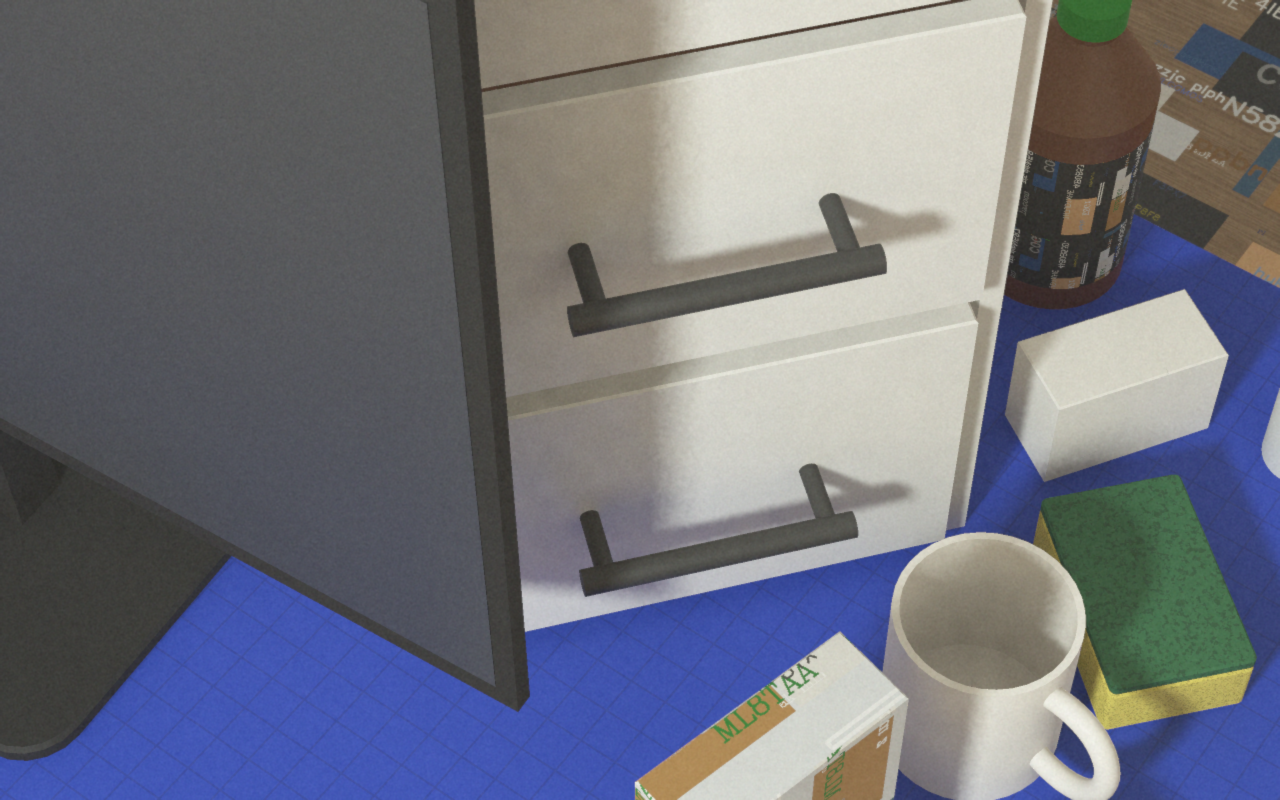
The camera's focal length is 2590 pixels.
Checking: how far is the box at pixel <1114, 384> from my camera right now in cm? -> The box at pixel <1114, 384> sits about 110.0 cm away.
Tell me how far it is between the sponge at pixel <1147, 602> and the box at pixel <1114, 384>. [cm] -> Roughly 9.9 cm in a straight line.
How long would a straight line from the bottle at pixel <1083, 157> to the mug at pixel <994, 642> be in cm? -> It's about 21.3 cm.
how far is pixel <1065, 486> from pixel <181, 582> in real life
[cm] -> My estimate is 38.5 cm.
is the mug at pixel <994, 642> closer than 200 cm to the camera -> Yes
Which of these is closer to the viewer: pixel <878, 94> or pixel <258, 783>? -> Going with pixel <878, 94>.
